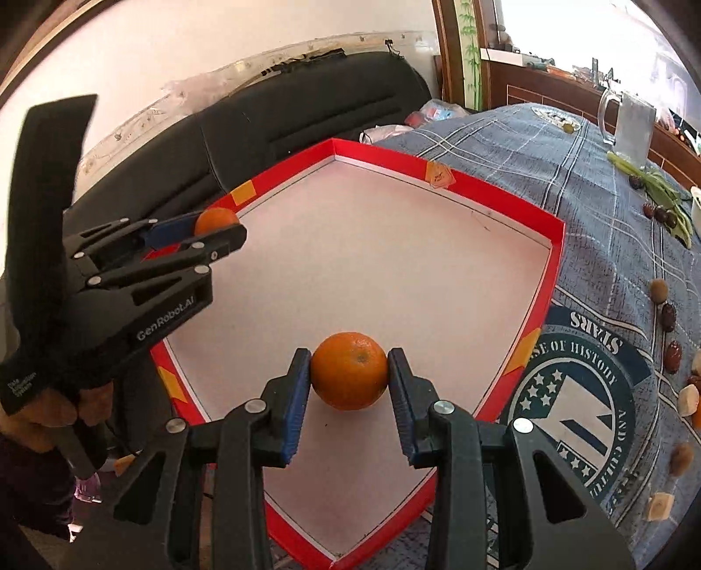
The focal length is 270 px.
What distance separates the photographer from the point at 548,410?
108 millimetres

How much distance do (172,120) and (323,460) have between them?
113.0 cm

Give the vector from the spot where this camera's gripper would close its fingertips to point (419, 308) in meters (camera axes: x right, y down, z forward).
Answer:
(0.042, -0.025, 0.029)

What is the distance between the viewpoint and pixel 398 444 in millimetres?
111

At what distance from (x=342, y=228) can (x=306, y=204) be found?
55mm

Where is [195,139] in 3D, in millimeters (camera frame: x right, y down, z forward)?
(-494, -486, 673)

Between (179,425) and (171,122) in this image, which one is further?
(171,122)

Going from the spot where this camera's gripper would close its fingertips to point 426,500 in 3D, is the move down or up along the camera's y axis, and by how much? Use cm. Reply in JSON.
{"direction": "down", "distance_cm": 4.4}

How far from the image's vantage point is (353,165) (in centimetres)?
28.0

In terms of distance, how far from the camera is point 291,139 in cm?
81.9

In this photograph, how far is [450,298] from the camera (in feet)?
0.52

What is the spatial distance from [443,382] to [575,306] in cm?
11.9

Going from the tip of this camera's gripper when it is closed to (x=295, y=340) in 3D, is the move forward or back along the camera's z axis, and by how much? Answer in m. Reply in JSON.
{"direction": "forward", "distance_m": 0.024}

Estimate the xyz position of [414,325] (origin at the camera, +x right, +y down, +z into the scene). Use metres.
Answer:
(0.038, 0.021, 0.151)

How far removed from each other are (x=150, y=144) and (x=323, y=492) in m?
1.04

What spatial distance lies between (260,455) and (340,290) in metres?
0.12

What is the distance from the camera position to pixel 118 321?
0.07 m

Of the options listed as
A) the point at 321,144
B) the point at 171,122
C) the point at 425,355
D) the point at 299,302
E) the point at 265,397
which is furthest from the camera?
the point at 171,122

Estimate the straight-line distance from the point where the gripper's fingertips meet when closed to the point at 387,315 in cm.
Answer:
4.2

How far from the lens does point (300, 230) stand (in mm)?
219

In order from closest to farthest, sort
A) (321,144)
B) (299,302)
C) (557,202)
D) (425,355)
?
(425,355), (299,302), (557,202), (321,144)

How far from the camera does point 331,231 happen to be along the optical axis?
8.40 inches

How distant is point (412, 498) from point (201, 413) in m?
0.12

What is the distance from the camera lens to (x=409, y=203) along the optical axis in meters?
0.22

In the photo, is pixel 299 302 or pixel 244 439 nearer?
pixel 244 439

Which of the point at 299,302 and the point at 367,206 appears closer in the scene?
the point at 299,302

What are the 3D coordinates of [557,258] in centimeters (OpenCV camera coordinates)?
(14.1, -2.1, 14.0)
